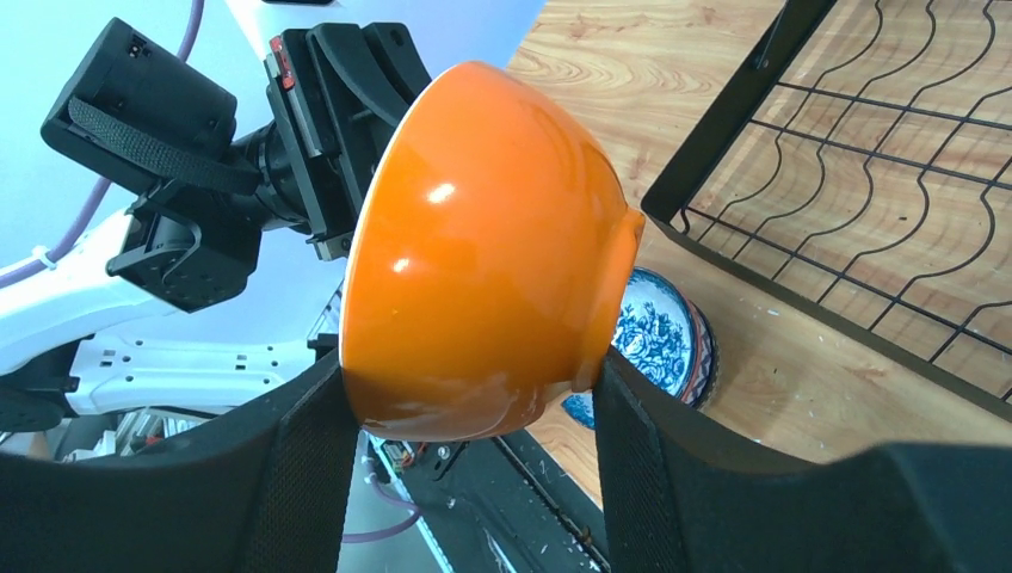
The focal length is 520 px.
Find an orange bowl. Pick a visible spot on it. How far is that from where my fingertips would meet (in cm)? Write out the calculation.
Where the fingertips would meet: at (480, 351), depth ~ 14.9 cm
Orange bowl: at (497, 241), depth ~ 11.2 cm
Forward = object depth - fingertip depth = 11.2 - 14.9 = -3.7 cm
Right of the fingertips ~ 0.5 cm
Down from the fingertips ~ -2.9 cm
Distance = sqrt(forward**2 + right**2 + down**2) = sqrt((-3.7)**2 + 0.5**2 + (-2.9)**2) = 4.7 cm
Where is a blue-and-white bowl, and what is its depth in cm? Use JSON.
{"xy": [662, 337], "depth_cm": 38.8}
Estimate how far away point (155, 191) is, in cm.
26.5
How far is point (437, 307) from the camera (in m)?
0.110
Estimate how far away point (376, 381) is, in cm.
11.7
